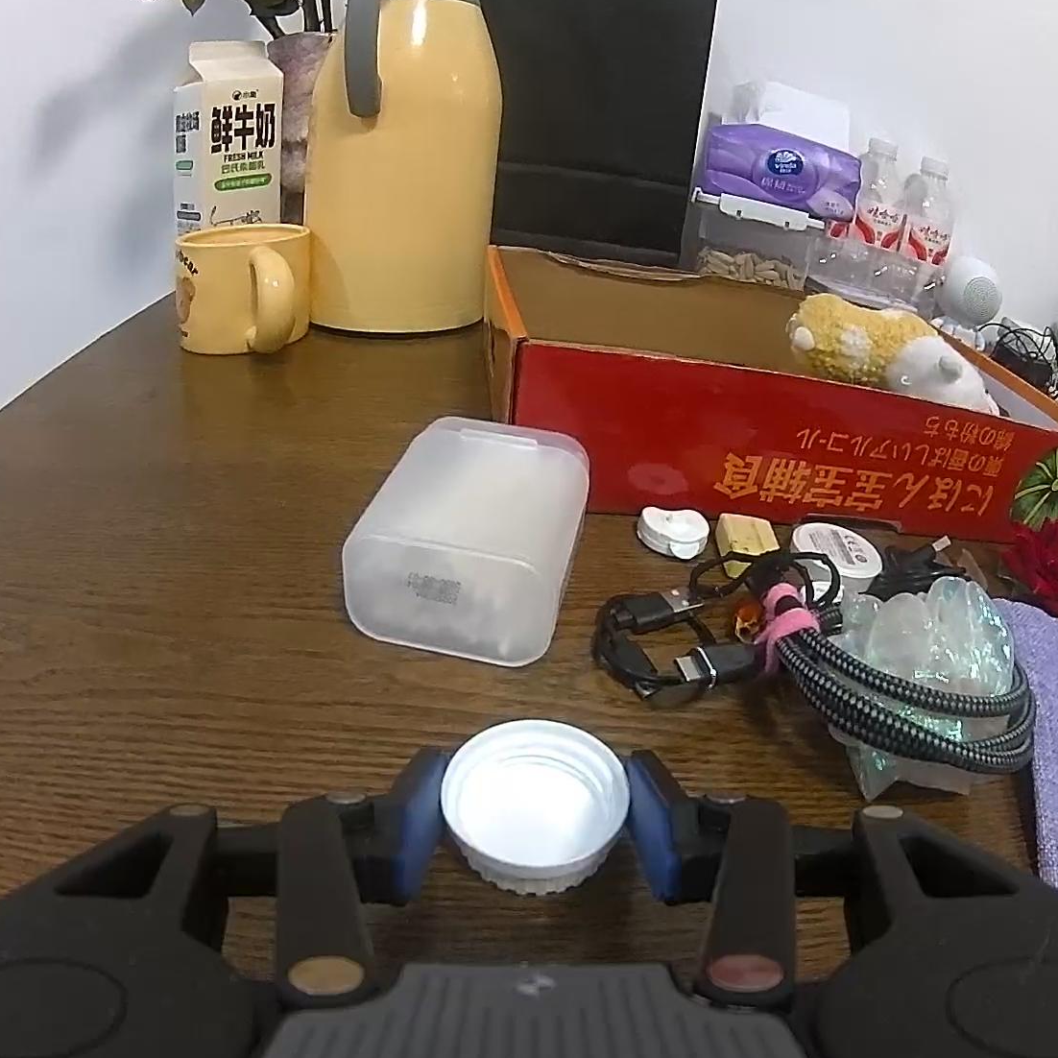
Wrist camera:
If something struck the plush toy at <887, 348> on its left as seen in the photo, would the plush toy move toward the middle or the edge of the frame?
the edge

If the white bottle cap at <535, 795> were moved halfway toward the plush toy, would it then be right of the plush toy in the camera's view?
no

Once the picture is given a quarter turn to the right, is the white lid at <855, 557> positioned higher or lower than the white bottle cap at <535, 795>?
lower

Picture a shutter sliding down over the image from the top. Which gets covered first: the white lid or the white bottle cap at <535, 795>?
the white lid

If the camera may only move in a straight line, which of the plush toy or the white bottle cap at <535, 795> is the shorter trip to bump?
the white bottle cap

